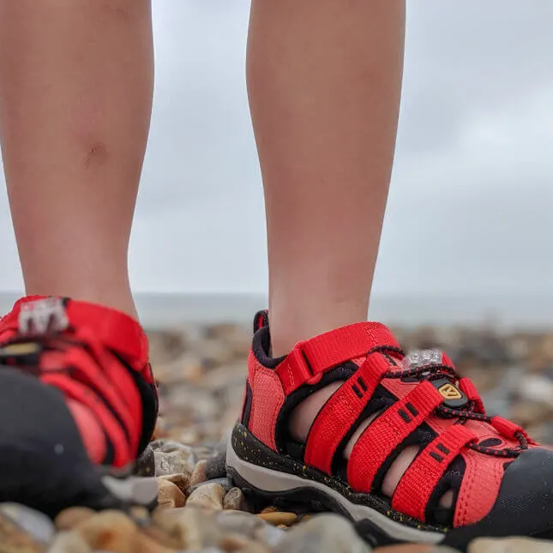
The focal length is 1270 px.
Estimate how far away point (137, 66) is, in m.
0.608
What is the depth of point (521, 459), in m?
0.563
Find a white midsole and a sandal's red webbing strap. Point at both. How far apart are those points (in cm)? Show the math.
White midsole: pixel (350, 507), depth ~ 60.2 cm
Sandal's red webbing strap: pixel (95, 323), depth ~ 54.9 cm
Gap across the image ~ 14.2 cm
Depth gap = 60.2 - 54.9 = 5.3 cm
Total distance = sqrt(gap across the image**2 + depth gap**2) = sqrt(14.2**2 + 5.3**2) = 15.2 cm
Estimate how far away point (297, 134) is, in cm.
63.3
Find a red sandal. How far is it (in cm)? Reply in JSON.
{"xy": [400, 423], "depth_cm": 59.1}
